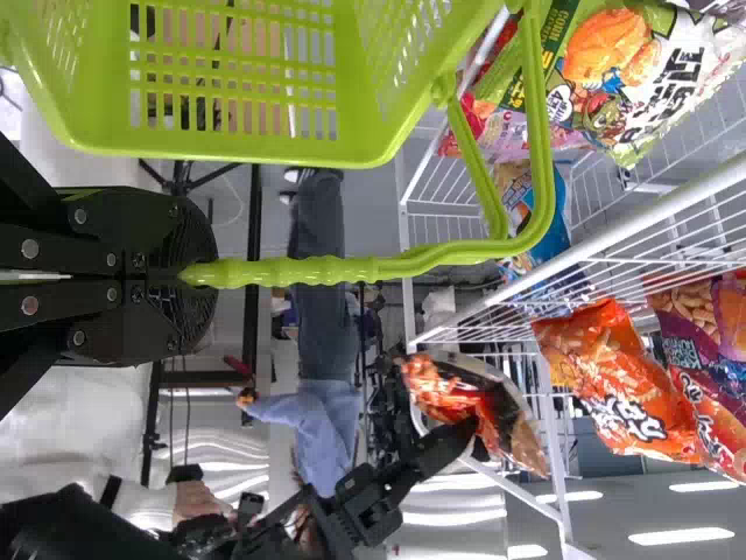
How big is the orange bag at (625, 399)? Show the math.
Physical span: about 19.7 cm
Edges: (569, 317), (666, 458)
Span in pixels = sqrt((666 - 569)^2 + (458 - 317)^2) = 171 px
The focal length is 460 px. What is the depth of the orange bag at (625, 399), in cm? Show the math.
Depth = focal length * physical span / span in pixels = 460 * 19.7 / 171 = 53.0 cm
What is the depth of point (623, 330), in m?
0.521
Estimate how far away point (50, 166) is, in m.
1.105
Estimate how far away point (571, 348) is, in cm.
56.6
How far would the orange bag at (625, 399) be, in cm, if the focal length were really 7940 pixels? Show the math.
Depth = focal length * physical span / span in pixels = 7940 * 19.7 / 171 = 914.7 cm
